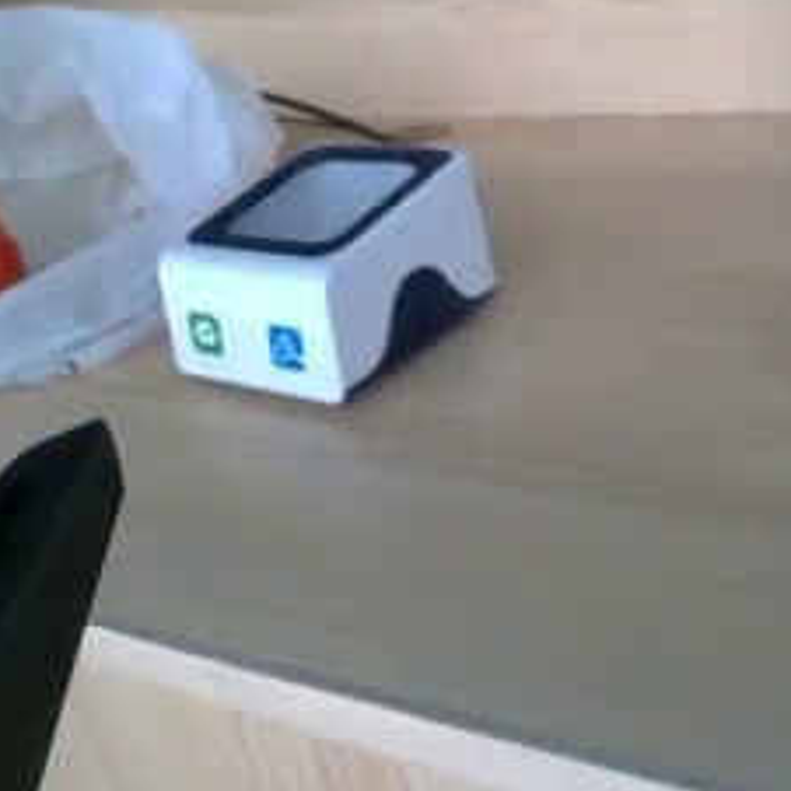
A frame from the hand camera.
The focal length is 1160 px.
**Question:** The white shopping bag at (75, 113) stays put; if you carried the white scanner box at (327, 267) there, would you move it right or left across the image?
**Answer:** left

**Question:** Quick check: is the white scanner box at (327, 267) less than 34 centimetres wide? (Y/N)
**Answer:** Y

**Question:** To drag the white scanner box at (327, 267) across to the white shopping bag at (75, 113), does it go up or down in the image?
**Answer:** up

**Question:** Is the white shopping bag at (75, 113) at a smaller or larger distance from the camera than the white scanner box at (327, 267)? Say closer or farther.
**Answer:** farther

